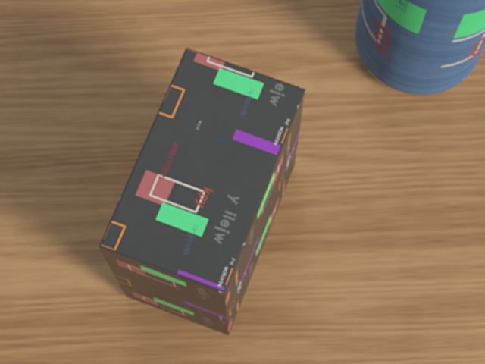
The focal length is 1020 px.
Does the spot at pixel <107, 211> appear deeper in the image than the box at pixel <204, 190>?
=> yep
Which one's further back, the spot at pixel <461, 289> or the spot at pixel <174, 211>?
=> the spot at pixel <461, 289>
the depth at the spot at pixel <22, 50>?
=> about 0.427 m
